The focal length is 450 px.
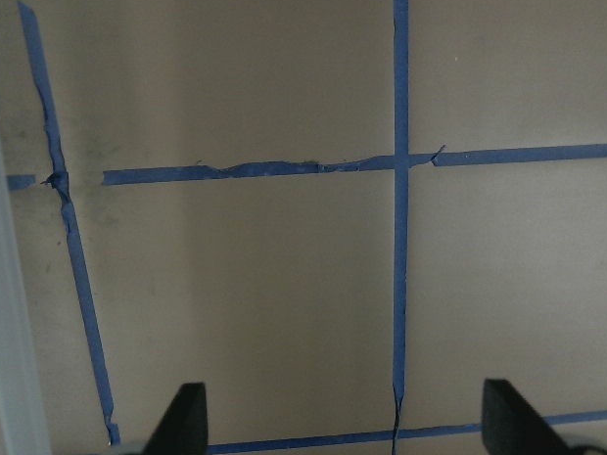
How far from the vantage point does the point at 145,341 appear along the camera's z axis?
0.359 metres

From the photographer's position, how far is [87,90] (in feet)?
0.996

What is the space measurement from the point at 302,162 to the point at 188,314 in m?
0.148

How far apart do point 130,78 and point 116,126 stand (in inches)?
1.34

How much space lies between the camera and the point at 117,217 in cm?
33.0

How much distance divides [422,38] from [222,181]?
169mm

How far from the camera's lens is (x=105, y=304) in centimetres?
34.9

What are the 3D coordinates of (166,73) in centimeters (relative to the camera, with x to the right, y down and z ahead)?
(-9.1, -10.2, 30.2)

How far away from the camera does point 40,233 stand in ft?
1.084

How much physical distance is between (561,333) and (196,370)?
0.305 metres

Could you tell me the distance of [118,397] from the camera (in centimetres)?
37.3

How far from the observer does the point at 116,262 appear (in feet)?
1.114

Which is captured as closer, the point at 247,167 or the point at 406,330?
the point at 247,167

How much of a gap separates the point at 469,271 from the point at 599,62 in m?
0.175

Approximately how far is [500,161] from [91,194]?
0.973 feet

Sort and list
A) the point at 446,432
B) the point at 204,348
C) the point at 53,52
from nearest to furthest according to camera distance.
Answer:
the point at 53,52, the point at 204,348, the point at 446,432

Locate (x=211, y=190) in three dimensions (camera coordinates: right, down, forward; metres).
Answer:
(-0.066, -0.027, 0.327)

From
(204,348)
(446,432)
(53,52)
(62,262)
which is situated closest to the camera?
(53,52)

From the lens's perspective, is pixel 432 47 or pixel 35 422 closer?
pixel 432 47

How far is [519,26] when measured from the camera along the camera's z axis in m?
0.303

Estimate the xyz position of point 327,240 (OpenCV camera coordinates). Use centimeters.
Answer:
(1.8, 1.0, 34.2)

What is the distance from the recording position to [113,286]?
0.345 m
